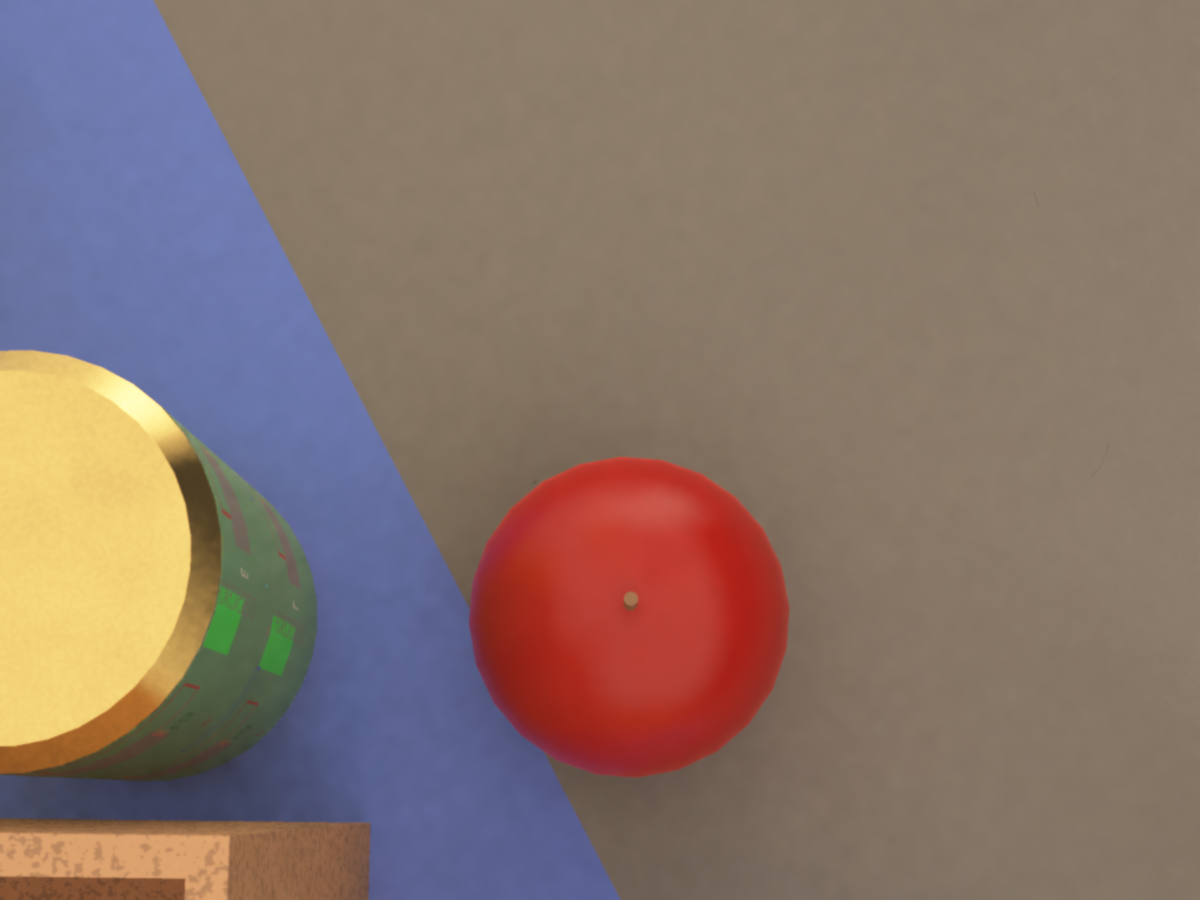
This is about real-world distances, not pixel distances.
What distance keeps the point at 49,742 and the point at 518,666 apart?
101 mm

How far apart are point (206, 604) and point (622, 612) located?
89 mm

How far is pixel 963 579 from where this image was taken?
0.458 m

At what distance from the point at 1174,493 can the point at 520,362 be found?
140 millimetres

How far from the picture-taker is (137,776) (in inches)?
16.06

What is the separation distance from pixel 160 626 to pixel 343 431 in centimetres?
13.3

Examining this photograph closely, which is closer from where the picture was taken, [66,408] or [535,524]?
[66,408]

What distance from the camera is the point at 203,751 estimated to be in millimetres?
409

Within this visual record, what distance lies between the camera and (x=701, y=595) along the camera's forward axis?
1.318 feet

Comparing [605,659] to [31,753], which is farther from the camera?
[605,659]

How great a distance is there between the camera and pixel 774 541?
0.459m

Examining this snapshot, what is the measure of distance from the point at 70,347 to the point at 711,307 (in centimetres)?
13.6

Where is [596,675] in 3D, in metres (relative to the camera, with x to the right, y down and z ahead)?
(-0.001, 0.041, 0.400)

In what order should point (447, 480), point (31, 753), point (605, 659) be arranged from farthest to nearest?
point (447, 480) → point (605, 659) → point (31, 753)

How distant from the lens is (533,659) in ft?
1.325

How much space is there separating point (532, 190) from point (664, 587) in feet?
0.362

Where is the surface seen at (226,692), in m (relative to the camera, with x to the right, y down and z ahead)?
(-0.064, 0.042, 0.377)

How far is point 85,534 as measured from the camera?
337mm

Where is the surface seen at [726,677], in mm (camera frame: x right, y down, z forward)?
(23, 42, 405)

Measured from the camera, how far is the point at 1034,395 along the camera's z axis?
46.4cm

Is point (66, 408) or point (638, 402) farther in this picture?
point (638, 402)

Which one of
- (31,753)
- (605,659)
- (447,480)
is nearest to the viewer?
(31,753)

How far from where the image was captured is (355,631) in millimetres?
456
